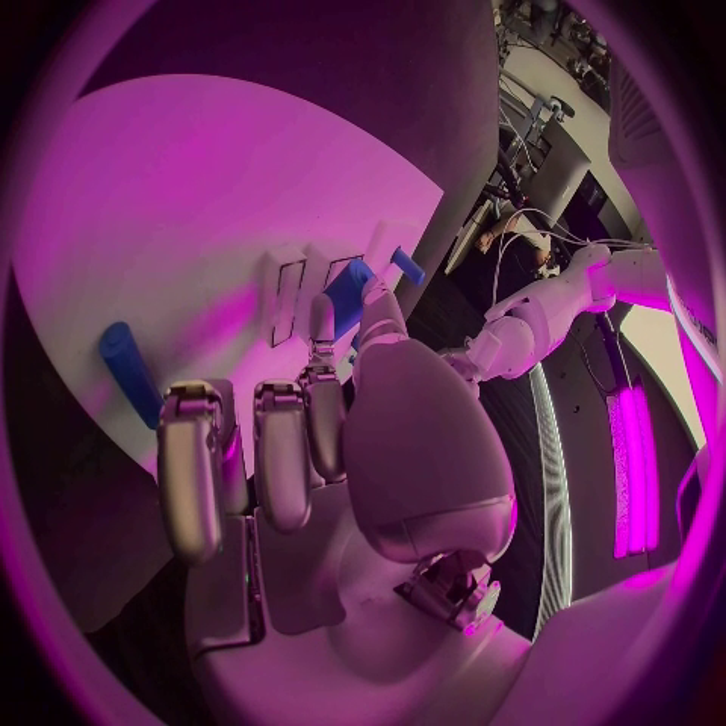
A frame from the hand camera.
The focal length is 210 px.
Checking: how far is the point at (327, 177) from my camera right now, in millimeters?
In this image, the depth of the point at (327, 177) is roughly 97mm.
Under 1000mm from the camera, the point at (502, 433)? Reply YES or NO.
NO
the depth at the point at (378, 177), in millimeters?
From where the picture was taken, the point at (378, 177) is about 128mm away.
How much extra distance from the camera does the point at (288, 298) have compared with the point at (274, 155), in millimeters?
From the camera, the point at (288, 298) is more distant than the point at (274, 155) by 49mm.
